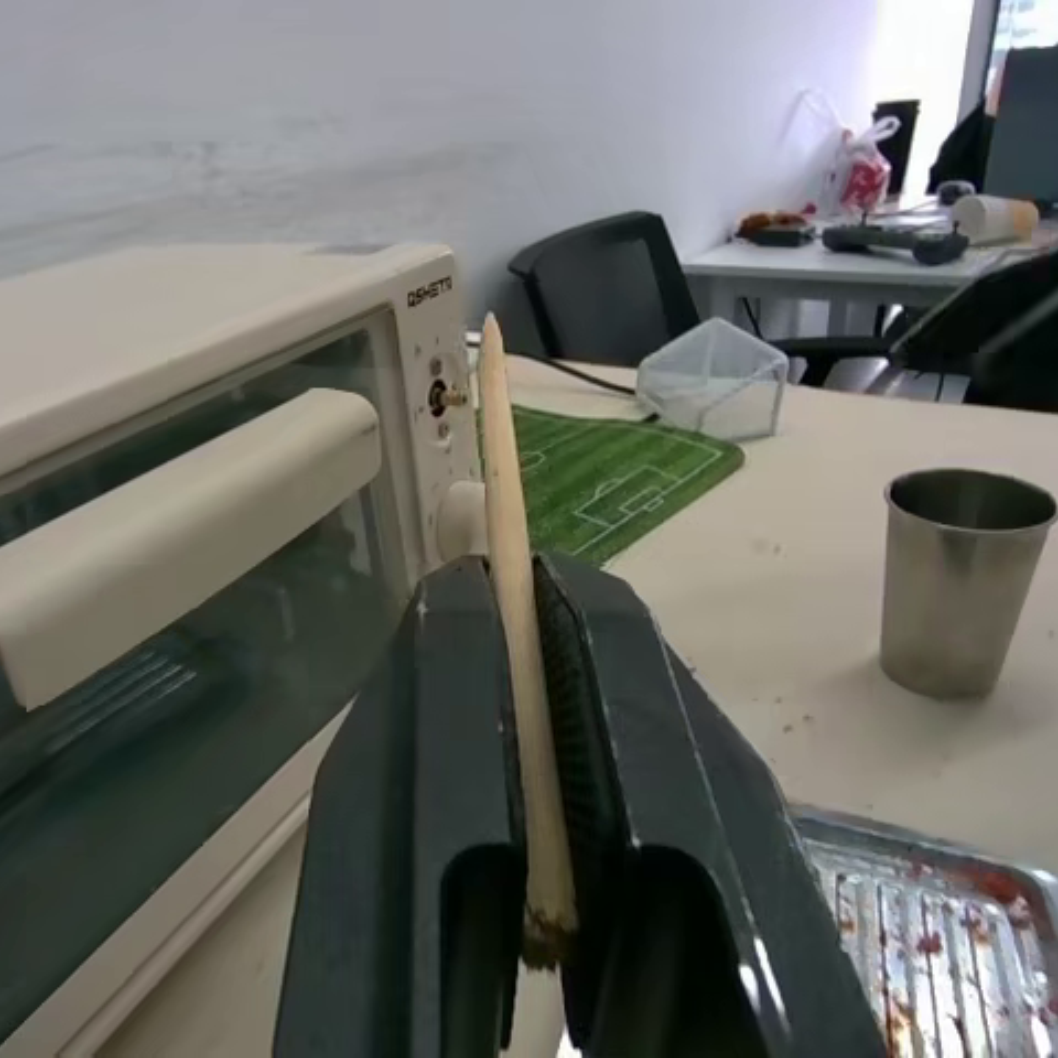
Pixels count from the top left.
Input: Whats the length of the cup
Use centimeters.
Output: 9.6
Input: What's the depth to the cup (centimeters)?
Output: 33.3
